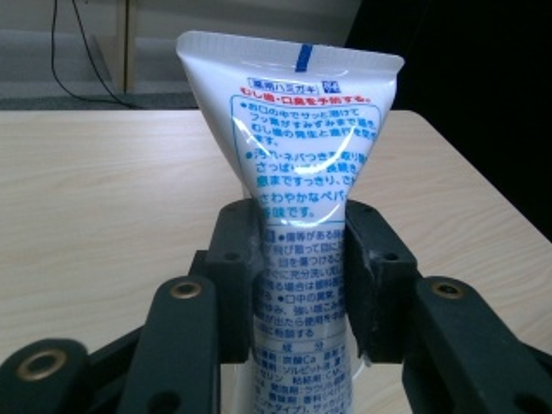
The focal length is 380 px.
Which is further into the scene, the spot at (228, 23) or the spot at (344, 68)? The spot at (228, 23).
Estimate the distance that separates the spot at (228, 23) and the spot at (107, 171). Around 126.3 cm, point to point.
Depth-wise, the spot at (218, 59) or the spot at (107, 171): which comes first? Going with the spot at (218, 59).
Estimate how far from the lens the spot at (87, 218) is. Close to 31.8 cm.
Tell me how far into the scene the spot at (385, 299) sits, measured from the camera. Roughly 7.9 cm.
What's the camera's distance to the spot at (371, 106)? The depth is 10.6 cm.
